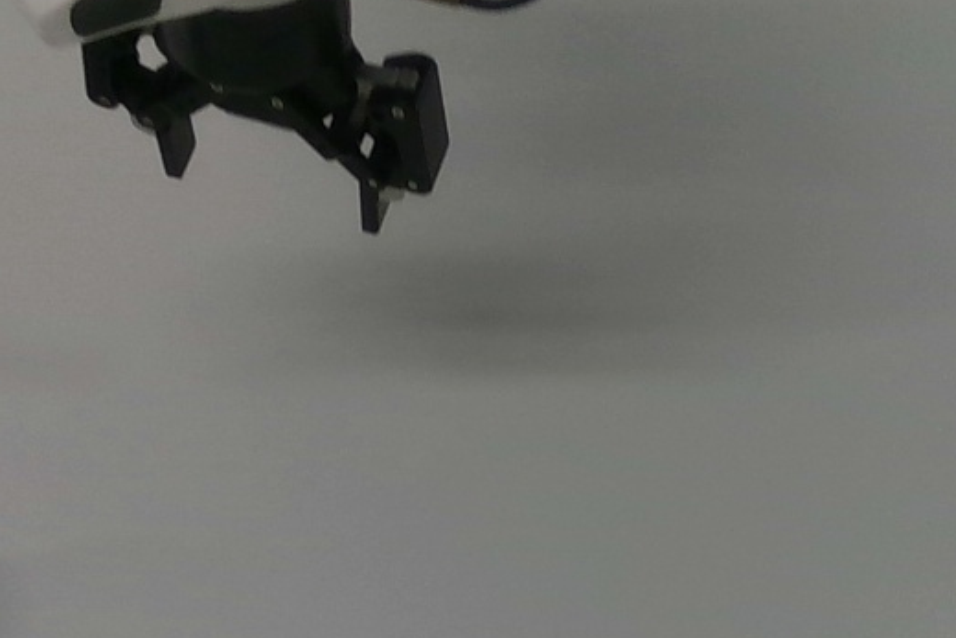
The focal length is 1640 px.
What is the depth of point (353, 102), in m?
0.680
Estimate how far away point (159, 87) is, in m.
0.682
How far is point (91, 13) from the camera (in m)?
0.544
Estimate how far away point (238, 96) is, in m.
0.665
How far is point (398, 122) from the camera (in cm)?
65.0
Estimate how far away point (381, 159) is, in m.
0.687
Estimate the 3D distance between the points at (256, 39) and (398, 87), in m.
0.065
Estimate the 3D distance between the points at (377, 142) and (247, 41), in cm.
11.0
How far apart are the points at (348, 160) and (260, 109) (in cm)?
4.1
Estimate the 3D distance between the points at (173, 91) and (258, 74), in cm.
7.2
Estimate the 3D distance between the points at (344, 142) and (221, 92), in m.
0.053
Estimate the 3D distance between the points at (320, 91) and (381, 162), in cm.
4.9
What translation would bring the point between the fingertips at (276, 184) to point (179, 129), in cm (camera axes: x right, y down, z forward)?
-4.0, -2.0, -1.8
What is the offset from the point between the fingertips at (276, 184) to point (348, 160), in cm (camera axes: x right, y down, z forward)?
3.8, 0.1, -5.4
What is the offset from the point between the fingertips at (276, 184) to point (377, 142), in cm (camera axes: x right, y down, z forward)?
4.9, -0.9, -4.3
